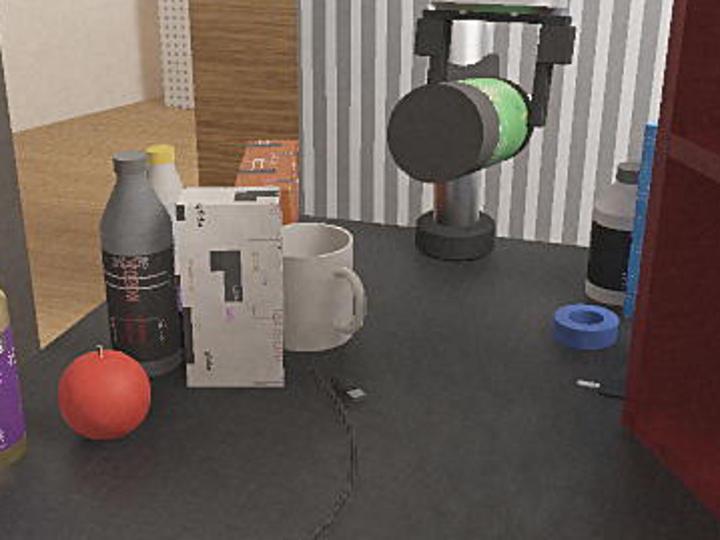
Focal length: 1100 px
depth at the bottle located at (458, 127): 66.9 centimetres
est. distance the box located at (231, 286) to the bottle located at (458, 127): 32.7 centimetres
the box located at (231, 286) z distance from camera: 93.3 centimetres
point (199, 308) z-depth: 94.0 centimetres
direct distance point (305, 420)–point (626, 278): 38.5 centimetres
